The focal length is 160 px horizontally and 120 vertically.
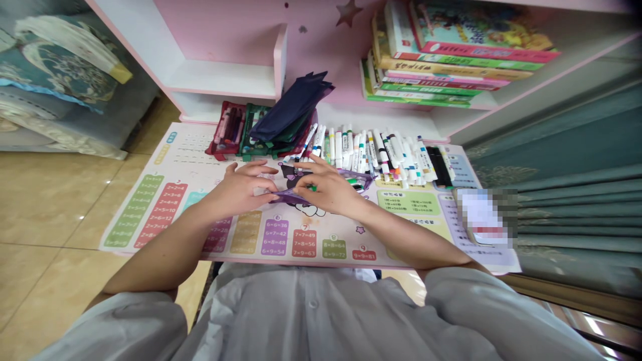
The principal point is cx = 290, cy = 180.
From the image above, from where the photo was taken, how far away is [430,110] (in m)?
0.508

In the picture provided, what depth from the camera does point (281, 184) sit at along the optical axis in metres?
0.358

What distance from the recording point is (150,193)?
0.331m

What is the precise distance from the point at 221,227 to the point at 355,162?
345mm

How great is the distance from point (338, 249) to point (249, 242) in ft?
0.581

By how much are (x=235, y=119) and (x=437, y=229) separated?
0.588m

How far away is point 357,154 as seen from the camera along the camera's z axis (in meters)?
0.368

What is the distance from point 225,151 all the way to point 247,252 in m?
0.293

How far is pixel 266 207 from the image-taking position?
33.5 centimetres

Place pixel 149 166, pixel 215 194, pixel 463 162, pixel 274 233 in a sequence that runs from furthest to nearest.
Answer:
pixel 463 162, pixel 149 166, pixel 274 233, pixel 215 194

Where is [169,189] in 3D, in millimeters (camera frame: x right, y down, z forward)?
(-262, 26, 338)

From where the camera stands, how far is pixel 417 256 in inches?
9.40

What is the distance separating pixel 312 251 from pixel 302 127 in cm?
34.4

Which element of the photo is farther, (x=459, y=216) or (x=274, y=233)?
(x=459, y=216)

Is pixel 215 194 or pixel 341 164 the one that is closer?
pixel 215 194

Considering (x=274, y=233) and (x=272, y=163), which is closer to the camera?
(x=274, y=233)

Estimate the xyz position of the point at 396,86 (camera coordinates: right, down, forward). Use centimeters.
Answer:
(19.5, -22.8, 28.3)

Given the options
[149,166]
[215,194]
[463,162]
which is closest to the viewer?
[215,194]

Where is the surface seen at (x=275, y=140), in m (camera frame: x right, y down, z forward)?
(-0.030, -0.111, 0.325)

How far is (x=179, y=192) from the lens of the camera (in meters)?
0.337

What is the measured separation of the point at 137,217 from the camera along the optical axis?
30.6 cm

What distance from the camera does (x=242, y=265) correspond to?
0.342m

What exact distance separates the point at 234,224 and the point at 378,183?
352 millimetres
